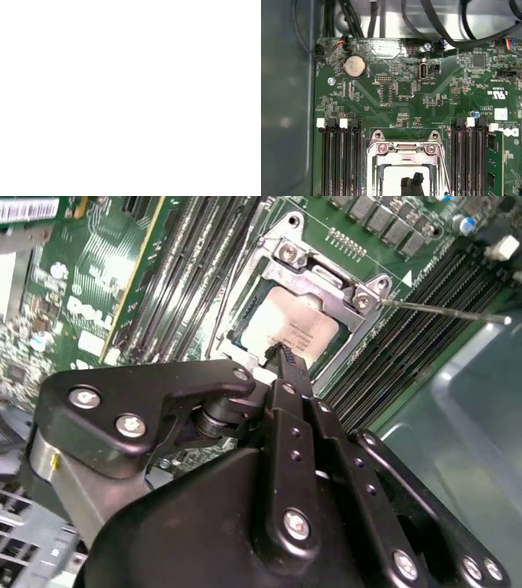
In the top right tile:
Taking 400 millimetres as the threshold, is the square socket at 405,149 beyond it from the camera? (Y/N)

N

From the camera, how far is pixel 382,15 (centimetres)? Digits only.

21.9

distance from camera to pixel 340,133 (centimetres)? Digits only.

19.2

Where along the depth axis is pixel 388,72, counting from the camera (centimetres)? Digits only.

20.0

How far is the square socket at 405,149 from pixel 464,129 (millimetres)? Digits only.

59

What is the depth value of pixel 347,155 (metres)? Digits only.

0.192

